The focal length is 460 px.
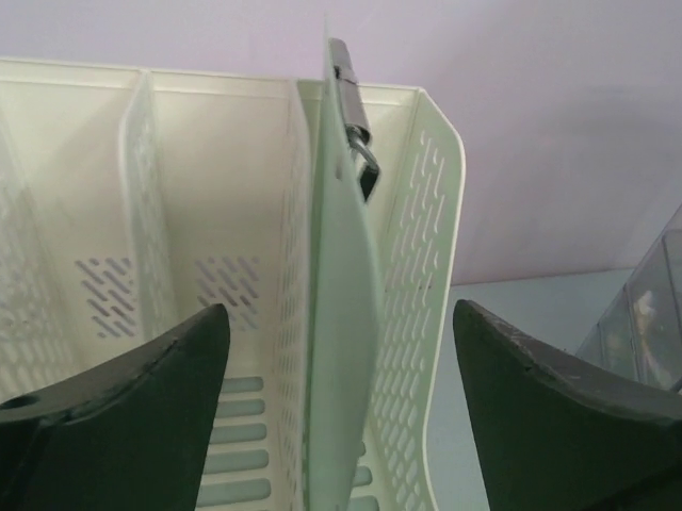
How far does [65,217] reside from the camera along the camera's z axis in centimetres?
29.5

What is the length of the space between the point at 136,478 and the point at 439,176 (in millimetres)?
212

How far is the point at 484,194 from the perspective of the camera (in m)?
0.49

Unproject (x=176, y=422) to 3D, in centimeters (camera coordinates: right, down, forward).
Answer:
(-3.7, 3.7, 10.3)

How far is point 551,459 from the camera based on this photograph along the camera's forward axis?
79mm

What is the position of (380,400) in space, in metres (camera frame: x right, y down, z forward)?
(0.032, 0.116, 0.364)

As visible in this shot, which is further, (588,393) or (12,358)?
(12,358)

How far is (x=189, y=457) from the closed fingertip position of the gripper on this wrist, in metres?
0.06

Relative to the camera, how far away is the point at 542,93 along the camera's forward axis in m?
0.43

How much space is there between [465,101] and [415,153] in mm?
164

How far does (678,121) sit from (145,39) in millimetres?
537

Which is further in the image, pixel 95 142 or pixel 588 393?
pixel 95 142

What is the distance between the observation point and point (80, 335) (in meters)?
0.36

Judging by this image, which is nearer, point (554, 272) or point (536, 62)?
point (536, 62)

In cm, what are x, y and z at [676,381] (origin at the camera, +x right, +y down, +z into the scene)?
(21.4, 8.1, 28.7)

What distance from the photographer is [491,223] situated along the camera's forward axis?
1.711 ft

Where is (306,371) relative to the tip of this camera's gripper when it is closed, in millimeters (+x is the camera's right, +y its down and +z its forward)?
(-18, 45, 100)

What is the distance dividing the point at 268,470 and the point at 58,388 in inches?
12.14

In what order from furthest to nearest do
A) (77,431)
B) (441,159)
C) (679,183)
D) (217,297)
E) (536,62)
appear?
(679,183) > (536,62) > (217,297) > (441,159) > (77,431)

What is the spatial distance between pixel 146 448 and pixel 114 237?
0.26 meters

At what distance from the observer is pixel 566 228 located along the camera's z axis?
0.56 meters

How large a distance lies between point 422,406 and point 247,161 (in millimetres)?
190

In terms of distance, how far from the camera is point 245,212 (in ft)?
1.04

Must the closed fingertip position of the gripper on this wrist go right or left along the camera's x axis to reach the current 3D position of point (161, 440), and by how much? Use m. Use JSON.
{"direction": "left", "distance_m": 0.037}

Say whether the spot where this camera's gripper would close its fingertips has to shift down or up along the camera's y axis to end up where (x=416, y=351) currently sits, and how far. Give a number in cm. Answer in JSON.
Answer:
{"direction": "down", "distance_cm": 4.4}

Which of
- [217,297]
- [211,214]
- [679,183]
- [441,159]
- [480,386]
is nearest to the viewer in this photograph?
[480,386]

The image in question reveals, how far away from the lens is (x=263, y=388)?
408mm
